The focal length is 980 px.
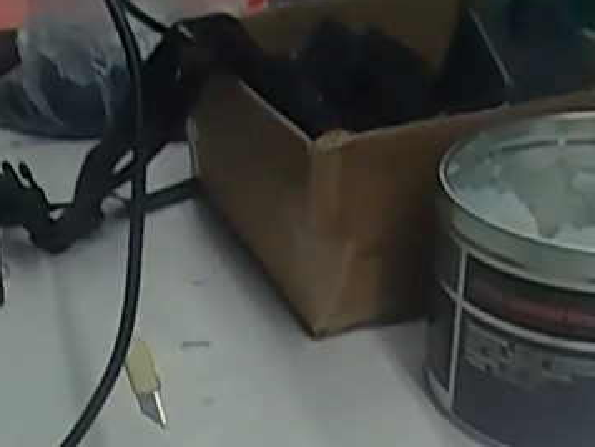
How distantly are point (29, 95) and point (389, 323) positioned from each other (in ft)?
1.191

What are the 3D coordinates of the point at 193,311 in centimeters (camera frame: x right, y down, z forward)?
(-5.6, 4.7, 52.2)

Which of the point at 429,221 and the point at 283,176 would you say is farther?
the point at 283,176

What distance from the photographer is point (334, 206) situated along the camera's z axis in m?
0.469

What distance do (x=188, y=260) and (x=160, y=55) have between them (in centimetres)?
14.0

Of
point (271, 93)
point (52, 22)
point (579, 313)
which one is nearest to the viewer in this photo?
point (579, 313)

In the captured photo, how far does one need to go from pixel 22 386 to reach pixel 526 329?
1.139 ft

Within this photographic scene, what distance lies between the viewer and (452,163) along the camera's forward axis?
43.7 centimetres

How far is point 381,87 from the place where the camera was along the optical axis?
571mm

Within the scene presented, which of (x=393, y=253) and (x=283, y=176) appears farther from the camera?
(x=283, y=176)

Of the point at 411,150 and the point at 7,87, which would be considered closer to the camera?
the point at 411,150

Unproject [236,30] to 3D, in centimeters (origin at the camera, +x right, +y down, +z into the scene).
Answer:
(-3.9, -11.8, 62.4)

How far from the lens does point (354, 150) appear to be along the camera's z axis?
0.453m

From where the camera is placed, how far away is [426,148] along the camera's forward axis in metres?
0.466

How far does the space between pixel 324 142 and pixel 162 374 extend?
13.8 cm

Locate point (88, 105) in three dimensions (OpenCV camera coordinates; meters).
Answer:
(-0.156, -0.088, 0.732)

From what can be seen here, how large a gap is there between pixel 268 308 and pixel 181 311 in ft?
0.152

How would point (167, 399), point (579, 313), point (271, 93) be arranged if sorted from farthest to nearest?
1. point (271, 93)
2. point (167, 399)
3. point (579, 313)

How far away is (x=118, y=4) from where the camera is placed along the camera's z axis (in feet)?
1.324

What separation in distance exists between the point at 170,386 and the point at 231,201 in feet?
0.583

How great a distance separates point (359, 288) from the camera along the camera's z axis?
0.488 metres

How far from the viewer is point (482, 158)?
18.33 inches

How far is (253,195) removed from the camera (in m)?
0.608
